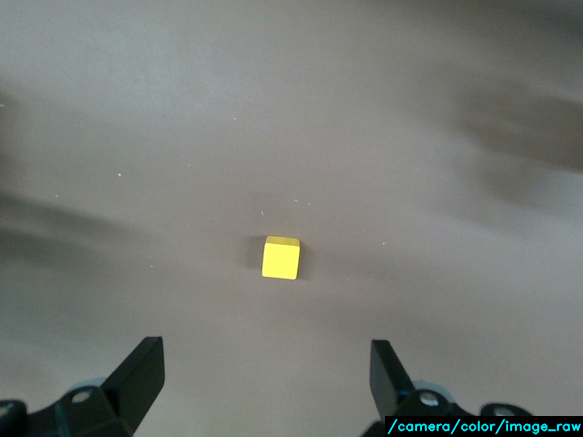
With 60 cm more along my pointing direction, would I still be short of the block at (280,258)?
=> No.
